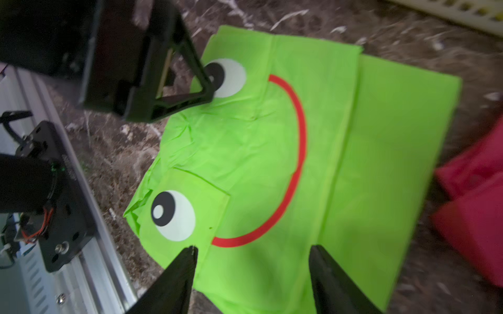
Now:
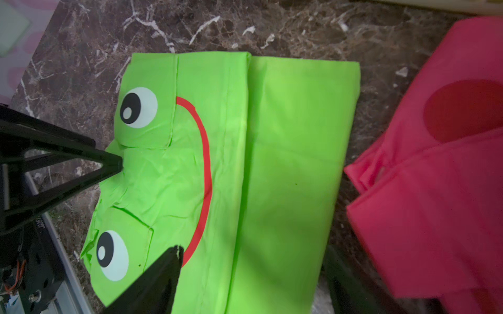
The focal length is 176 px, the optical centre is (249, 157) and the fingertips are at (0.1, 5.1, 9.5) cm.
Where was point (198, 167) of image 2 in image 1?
[290, 142]
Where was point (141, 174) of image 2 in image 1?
[218, 140]
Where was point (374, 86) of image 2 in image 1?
[463, 103]
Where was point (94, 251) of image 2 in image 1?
[147, 209]
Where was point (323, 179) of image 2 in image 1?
[417, 175]
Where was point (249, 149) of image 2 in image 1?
[347, 133]
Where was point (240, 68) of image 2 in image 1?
[352, 60]
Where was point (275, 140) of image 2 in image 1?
[370, 130]
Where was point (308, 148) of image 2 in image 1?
[404, 143]
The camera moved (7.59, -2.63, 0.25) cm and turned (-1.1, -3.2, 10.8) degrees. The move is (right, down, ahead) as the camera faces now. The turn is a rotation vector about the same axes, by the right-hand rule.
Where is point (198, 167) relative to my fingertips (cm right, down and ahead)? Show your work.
In image 1: (290, 142)
Lens distortion: small
Without the rotation = (290, 142) rotated by (1.1, 3.2, -10.8) degrees = (297, 130)
Shift in x = 297 - 198 = 99 px
Pixels from centre = 297 - 249 = 48 px
Depth = (focal length × move right - pixels from centre × move ahead) / shift = (176 × 7.59 - 48 × 0.25) / 99 = (1335.84 - 12) / 99 = 1323.84 / 99 = 13.4 cm
Right of the camera = (x - centre x) × depth / focal length = (198 - 249) × 13.4 / 176 = -3.9 cm
Down from the camera = (y - centre y) × depth / focal length = (167 - 157) × 13.4 / 176 = 0.8 cm
Offset = (right, down, depth) - fingertips = (-3.9, 0.8, 13.4) - (0.1, 5.1, 9.5) = (-4.0, -4.3, 3.9) cm
Would the fingertips close on that exact spot? no
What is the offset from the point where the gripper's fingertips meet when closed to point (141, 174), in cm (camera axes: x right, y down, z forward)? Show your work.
In image 1: (218, 140)
Lens distortion: small
Without the rotation = (218, 140) rotated by (1.1, 3.2, -10.8) degrees = (225, 142)
Shift in x = 225 - 141 = 84 px
Pixels from centre = 225 - 249 = -24 px
Depth = (focal length × move right - pixels from centre × move ahead) / shift = (176 × 7.59 - (-24) × 0.25) / 84 = (1335.84 - (-6)) / 84 = 1341.84 / 84 = 16.0 cm
Right of the camera ≈ -9.8 cm
Down from the camera ≈ 1.4 cm
Offset = (right, down, depth) - fingertips = (-9.8, 1.4, 16.0) - (0.1, 5.1, 9.5) = (-9.9, -3.7, 6.5) cm
Would the fingertips close on that exact spot? no
